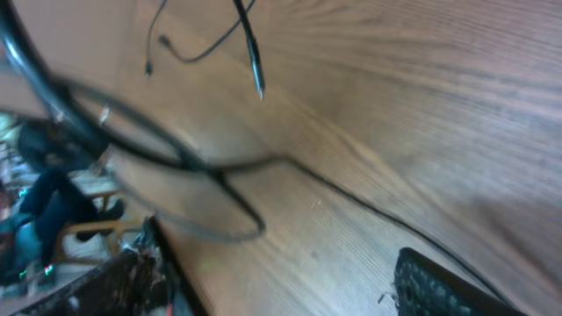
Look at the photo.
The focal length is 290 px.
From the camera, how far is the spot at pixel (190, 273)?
~506 mm.
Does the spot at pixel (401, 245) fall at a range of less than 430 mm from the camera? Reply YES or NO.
YES.
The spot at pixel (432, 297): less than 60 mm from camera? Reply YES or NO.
NO.
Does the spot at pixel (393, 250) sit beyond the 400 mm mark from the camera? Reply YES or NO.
NO.
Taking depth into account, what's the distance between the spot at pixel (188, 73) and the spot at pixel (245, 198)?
~277 mm.
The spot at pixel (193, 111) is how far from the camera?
~520 mm.
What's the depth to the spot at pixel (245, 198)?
~419 mm.
